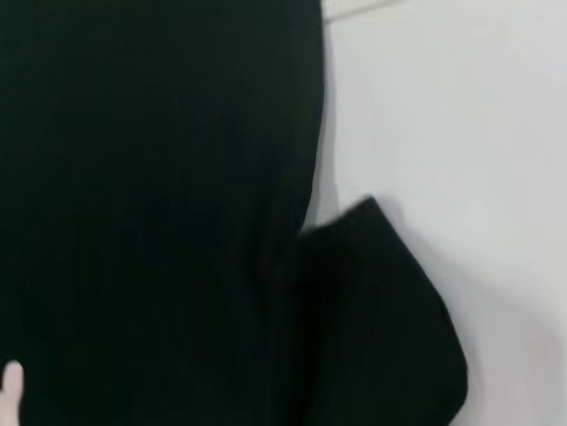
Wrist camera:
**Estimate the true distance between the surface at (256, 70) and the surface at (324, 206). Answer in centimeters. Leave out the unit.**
10.8

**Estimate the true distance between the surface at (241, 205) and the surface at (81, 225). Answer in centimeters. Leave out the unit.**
10.8

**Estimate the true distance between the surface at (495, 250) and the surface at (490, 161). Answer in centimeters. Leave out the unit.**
4.5

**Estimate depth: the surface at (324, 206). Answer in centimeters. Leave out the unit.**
28.0

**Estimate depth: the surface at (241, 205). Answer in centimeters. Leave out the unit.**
29.8

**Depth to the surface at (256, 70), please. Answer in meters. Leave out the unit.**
0.334

